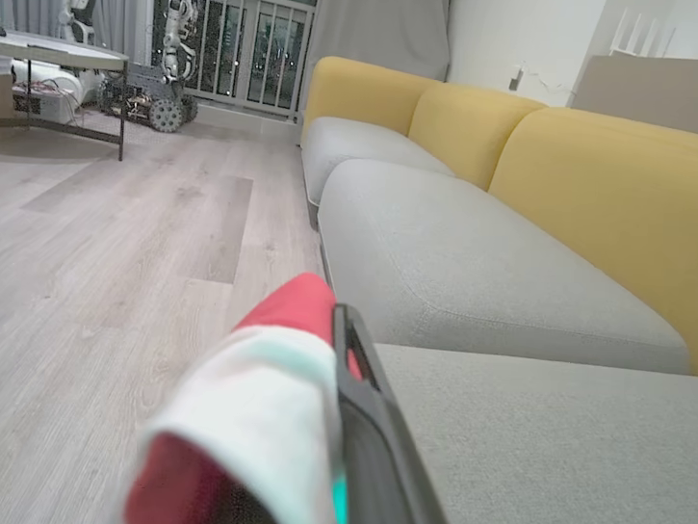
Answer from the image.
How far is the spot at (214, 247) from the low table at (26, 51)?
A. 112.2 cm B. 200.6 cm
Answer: A
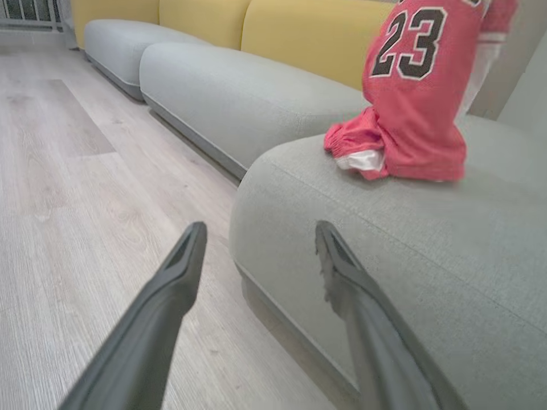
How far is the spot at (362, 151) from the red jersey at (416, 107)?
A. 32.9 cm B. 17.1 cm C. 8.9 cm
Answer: C
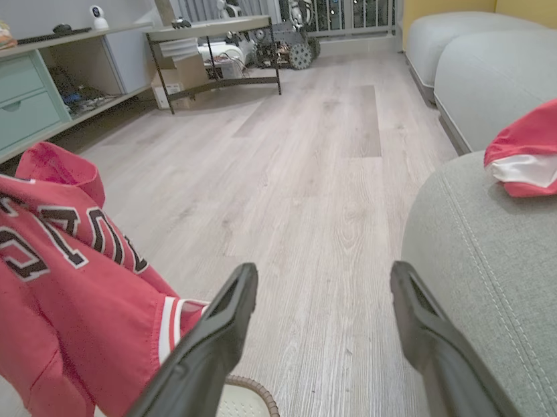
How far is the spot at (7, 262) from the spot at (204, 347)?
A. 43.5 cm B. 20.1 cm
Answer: B
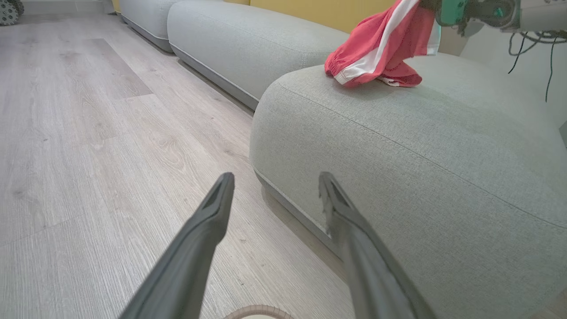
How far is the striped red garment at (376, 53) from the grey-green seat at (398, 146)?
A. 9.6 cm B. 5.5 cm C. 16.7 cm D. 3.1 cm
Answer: C
